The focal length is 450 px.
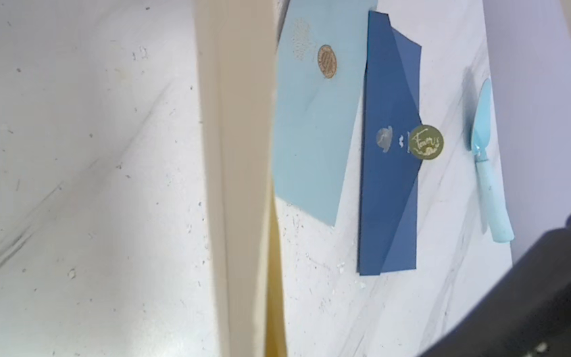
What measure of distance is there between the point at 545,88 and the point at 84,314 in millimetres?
689

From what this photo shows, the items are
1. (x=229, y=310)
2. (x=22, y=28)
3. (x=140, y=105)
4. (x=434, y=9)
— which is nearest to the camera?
(x=229, y=310)

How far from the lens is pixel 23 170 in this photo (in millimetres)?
197

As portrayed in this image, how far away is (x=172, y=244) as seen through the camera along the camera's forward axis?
0.26 meters

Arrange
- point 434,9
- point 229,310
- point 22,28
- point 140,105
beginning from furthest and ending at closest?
point 434,9
point 140,105
point 22,28
point 229,310

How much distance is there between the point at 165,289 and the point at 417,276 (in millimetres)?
315

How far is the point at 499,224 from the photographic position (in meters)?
0.63

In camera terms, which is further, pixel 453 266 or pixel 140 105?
pixel 453 266

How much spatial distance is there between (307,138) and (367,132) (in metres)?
0.08

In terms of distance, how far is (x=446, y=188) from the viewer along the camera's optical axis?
55.2 cm

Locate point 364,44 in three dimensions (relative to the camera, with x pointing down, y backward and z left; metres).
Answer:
(-0.115, -0.408, -0.070)

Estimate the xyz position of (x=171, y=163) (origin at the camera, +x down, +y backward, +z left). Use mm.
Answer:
(-9, -257, 65)

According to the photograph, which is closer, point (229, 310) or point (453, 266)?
point (229, 310)

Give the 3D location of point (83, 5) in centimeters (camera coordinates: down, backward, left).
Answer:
(-8.1, -21.5, 10.1)

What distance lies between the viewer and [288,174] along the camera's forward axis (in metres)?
0.33

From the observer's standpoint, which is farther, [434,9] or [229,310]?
[434,9]

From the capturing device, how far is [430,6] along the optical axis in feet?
1.70

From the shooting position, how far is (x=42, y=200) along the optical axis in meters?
0.20

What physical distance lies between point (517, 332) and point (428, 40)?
18.00 inches

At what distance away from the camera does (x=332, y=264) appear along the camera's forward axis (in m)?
0.38

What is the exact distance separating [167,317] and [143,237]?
4.6cm

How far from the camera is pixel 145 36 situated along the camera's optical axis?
241 millimetres

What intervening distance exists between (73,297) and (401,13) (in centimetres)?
39.3
